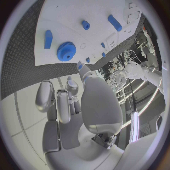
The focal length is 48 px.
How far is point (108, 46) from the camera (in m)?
0.22
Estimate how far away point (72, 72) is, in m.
0.35
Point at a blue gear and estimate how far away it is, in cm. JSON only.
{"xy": [66, 51], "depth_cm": 11.3}
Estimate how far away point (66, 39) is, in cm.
9.8
